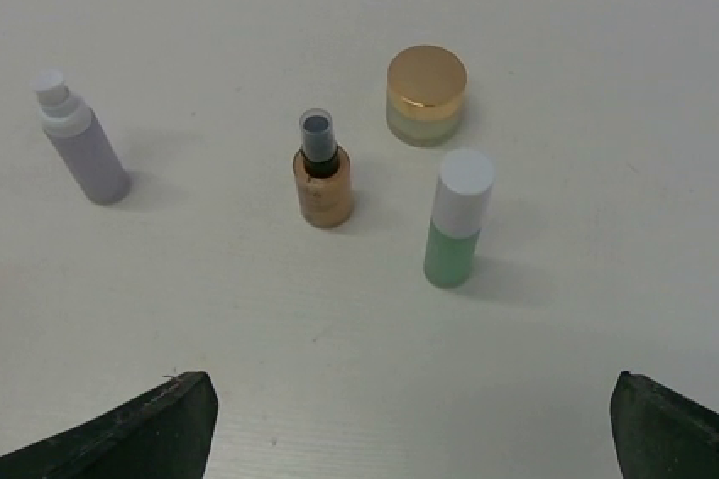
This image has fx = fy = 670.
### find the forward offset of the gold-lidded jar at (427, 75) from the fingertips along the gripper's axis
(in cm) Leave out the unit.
33.3

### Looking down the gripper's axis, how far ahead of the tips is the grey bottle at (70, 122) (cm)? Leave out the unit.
24.2

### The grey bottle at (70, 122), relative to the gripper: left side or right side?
left

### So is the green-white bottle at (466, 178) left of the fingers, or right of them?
right

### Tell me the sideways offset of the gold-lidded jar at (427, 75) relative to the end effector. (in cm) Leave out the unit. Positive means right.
1.0

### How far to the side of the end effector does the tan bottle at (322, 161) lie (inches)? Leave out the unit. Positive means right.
-2.1

